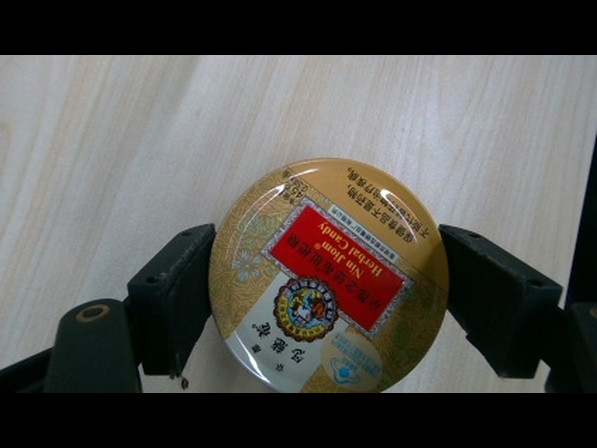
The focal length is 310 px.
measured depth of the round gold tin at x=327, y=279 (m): 0.08
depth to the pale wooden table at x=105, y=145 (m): 0.12
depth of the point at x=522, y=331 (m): 0.07
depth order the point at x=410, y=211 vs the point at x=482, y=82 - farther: point at x=482, y=82
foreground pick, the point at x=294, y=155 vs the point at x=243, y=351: point at x=243, y=351
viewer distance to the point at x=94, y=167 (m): 0.12
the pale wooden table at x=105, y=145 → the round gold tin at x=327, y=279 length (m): 0.10
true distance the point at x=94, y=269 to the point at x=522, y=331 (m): 0.13
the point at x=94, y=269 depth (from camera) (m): 0.11
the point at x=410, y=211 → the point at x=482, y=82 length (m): 0.09
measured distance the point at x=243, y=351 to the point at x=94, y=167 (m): 0.09
